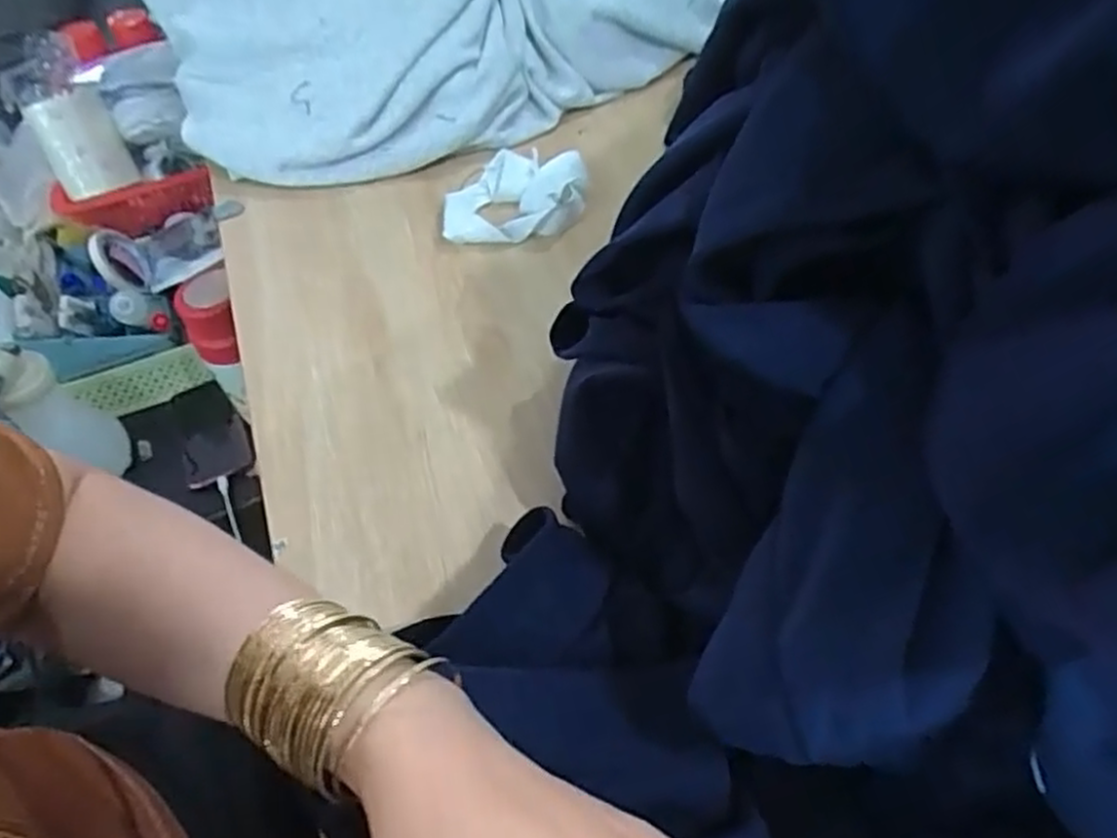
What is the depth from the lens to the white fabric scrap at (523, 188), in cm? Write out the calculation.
Edges: (444, 198), (584, 198)
Actual span across the view ≈ 11.4 cm
Apparent span = 584 - 444 = 140 px
Focal length ≈ 760 px
Distance from the camera = focal length * actual span / apparent span = 760 * 11.4 / 140 = 61.9 cm
